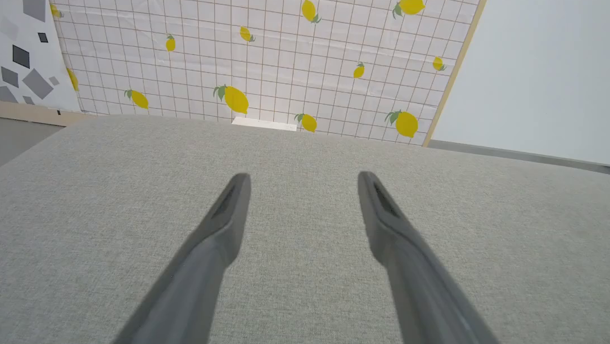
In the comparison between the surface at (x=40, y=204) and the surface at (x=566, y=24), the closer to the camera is the surface at (x=40, y=204).
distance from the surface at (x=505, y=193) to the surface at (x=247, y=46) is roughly 759mm
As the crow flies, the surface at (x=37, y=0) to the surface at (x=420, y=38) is 1163mm.
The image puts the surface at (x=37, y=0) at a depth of 737mm.
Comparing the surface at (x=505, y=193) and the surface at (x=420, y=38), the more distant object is the surface at (x=420, y=38).
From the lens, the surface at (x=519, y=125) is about 1143mm away.
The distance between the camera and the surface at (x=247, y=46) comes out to 820mm.
